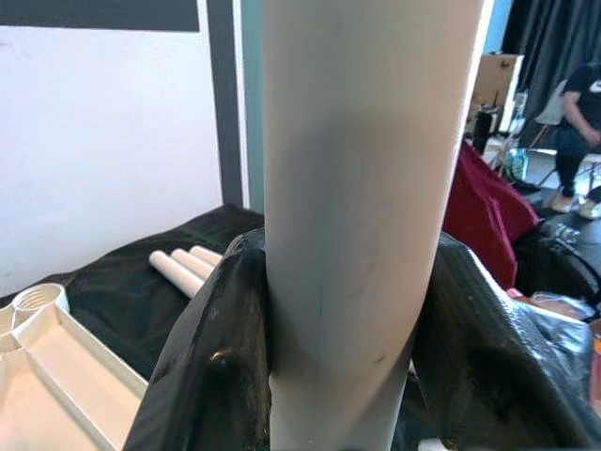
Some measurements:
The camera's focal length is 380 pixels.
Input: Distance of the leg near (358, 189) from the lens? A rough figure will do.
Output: 6 cm.
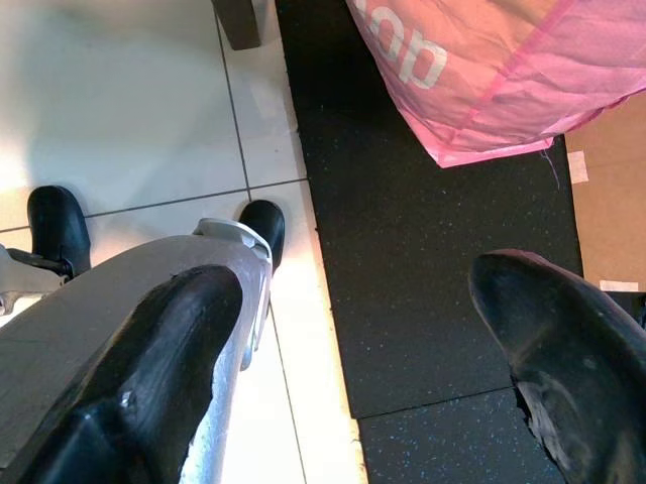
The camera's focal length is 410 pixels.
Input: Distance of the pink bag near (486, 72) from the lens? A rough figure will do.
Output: 31 cm.
